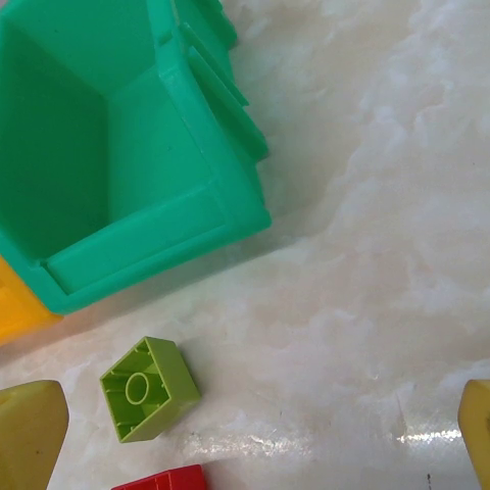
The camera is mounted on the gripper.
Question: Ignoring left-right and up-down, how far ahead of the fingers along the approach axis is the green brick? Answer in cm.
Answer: 5.7cm

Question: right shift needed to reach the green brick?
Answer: no

